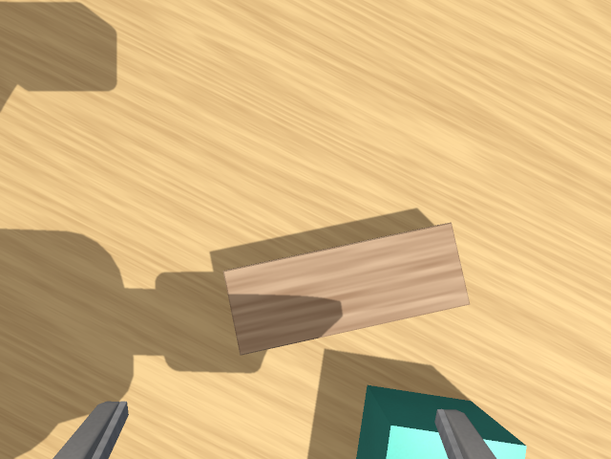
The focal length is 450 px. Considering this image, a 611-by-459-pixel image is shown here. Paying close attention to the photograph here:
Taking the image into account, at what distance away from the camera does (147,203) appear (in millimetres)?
172

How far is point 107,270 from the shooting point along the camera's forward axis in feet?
0.557

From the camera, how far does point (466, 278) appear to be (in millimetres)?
174

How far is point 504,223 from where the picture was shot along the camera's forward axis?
17.6cm

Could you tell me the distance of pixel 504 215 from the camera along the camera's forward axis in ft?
0.578

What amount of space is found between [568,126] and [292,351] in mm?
140

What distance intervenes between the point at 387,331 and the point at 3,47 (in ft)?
0.600

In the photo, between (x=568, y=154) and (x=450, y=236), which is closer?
(x=450, y=236)

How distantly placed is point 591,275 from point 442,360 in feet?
0.221

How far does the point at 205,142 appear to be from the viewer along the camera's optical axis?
174 millimetres

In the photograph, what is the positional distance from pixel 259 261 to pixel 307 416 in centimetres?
6.1

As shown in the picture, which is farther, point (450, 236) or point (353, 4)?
point (353, 4)

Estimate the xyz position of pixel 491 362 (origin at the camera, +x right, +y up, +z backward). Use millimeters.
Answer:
(71, -51, -173)

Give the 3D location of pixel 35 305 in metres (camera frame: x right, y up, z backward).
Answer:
(-0.101, -0.028, -0.168)

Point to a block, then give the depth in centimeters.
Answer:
(346, 288), 15.4 centimeters

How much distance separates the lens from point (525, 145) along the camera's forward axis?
0.584ft

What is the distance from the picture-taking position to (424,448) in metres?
0.130
